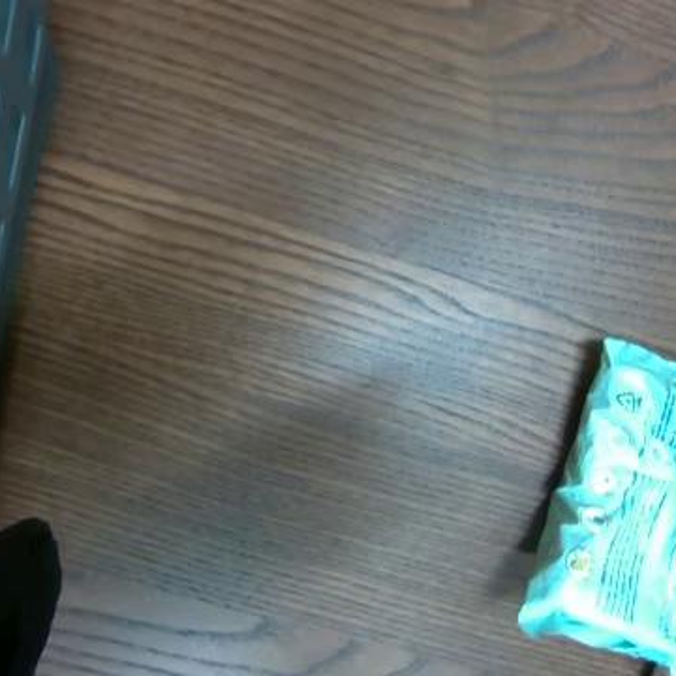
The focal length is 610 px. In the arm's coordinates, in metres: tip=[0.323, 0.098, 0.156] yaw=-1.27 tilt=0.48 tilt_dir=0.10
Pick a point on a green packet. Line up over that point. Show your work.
Green packet: at (671, 440)
Where the gripper would land: (327, 422)
Offset right in the image ≈ 0.140 m
Offset up in the image ≈ -0.005 m
Image right, in the arm's axes = (cos(yaw), sin(yaw)) = (cos(-1.27), sin(-1.27)) = (0.296, -0.955)
Image up, in the arm's axes = (-sin(yaw), cos(yaw)) = (0.955, 0.296)
Move = offset right × image right + offset up × image up = 0.140 × (0.296, -0.955) + (-0.005) × (0.955, 0.296) = (0.037, -0.135) m
Target = tip + move = (0.323, 0.098) + (0.037, -0.135) = (0.360, -0.037) m
Length of the move = √(0.037² + (-0.135)²) = 0.140 m
Already lined up (within 0.02 m)? 0.140 ≥ 0.02, so no
